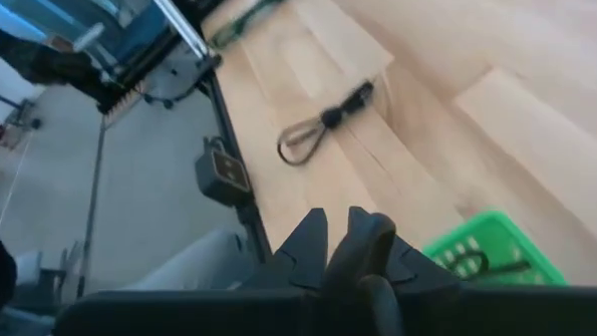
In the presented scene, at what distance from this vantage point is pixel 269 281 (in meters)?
0.060

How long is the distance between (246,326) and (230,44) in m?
0.544

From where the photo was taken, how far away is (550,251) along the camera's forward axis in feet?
0.604

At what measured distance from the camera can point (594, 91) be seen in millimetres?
206

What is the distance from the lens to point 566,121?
20.8cm

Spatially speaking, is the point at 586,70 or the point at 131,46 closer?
the point at 586,70

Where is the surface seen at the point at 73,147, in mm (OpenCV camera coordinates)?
(-2247, -201, 3267)

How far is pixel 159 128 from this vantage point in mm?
2399

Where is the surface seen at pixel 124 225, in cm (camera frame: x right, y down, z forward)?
(-110.0, 36.2, 207.3)

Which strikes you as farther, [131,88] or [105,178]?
[105,178]

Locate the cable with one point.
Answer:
[322,121]

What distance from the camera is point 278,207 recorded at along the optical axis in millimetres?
317

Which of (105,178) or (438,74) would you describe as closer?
(438,74)

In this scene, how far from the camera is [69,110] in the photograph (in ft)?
12.690

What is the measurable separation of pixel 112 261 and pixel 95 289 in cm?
18.4

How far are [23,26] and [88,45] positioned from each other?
671 mm

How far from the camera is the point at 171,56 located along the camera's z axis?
0.641m

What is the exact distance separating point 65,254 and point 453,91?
2839mm
